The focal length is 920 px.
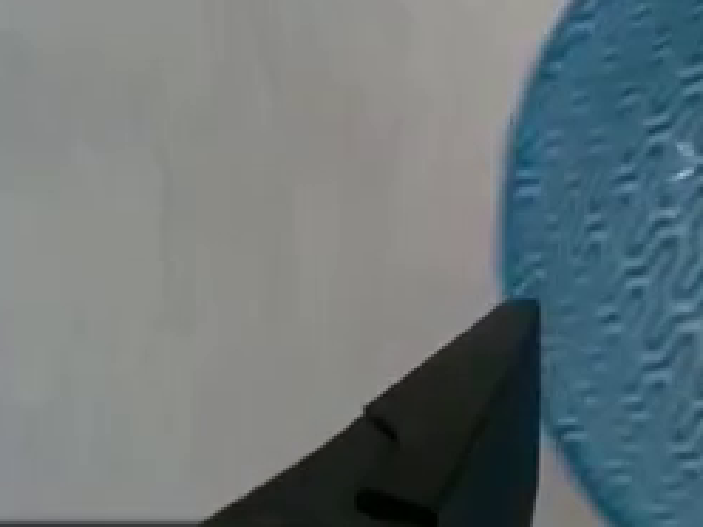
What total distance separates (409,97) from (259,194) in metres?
0.045

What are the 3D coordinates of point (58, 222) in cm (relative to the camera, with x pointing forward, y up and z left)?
(26.3, 1.2, 7.4)

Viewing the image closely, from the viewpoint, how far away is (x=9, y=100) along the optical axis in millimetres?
278

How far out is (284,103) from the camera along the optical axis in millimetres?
242

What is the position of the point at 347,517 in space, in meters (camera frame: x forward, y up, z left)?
(0.064, -0.017, 0.000)

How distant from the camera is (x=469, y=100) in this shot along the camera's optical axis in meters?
0.220

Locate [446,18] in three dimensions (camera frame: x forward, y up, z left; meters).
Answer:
(0.227, 0.061, -0.024)

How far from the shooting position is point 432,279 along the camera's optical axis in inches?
8.44

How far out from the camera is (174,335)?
24.2cm

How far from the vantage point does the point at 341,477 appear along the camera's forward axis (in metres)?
0.070

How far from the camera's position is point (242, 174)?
0.797 ft

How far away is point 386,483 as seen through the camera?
0.222 ft

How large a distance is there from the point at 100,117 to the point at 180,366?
0.074 m

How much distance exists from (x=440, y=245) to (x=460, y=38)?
0.172 ft

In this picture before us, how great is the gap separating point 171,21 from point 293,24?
37 mm

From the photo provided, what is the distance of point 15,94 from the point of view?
0.278 meters

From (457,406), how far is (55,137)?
21.5cm

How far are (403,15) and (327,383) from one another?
0.093 meters
